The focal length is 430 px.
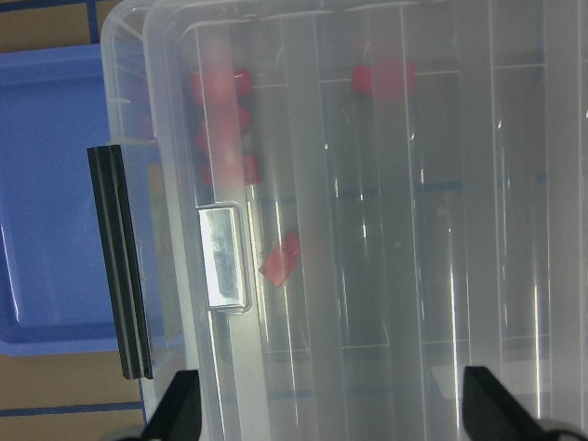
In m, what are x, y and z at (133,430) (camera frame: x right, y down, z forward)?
(-0.198, 0.259, 0.530)

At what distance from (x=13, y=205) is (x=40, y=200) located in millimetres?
33

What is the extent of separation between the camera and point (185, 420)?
5.02 inches

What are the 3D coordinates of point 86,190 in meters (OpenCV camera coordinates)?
(-0.237, -0.034, 0.493)

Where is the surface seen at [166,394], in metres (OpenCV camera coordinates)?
(-0.038, 0.052, 0.128)

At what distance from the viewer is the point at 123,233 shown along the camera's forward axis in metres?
0.31

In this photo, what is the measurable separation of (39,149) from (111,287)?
268 mm

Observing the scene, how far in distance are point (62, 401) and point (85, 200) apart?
252mm

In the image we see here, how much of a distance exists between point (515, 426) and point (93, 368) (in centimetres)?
52.5

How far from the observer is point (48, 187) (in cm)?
49.4

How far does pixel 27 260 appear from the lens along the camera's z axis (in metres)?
0.51

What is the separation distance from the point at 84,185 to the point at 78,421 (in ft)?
0.96

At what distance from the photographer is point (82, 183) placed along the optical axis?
19.38 inches

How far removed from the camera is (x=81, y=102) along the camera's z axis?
0.48 m

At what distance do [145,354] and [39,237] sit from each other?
0.27m

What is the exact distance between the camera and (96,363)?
52.0 centimetres

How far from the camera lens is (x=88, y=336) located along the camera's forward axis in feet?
1.65

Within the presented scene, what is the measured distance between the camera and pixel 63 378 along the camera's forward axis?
525 millimetres
